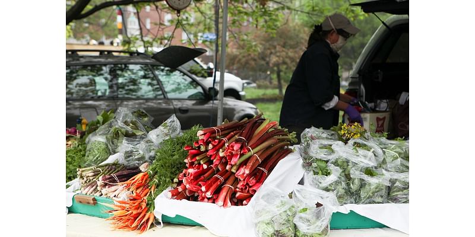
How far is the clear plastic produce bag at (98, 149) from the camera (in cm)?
386.3
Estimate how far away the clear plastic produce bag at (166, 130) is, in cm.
377.0
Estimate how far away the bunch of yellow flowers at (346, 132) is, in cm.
348.8
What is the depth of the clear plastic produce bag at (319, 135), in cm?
350.2
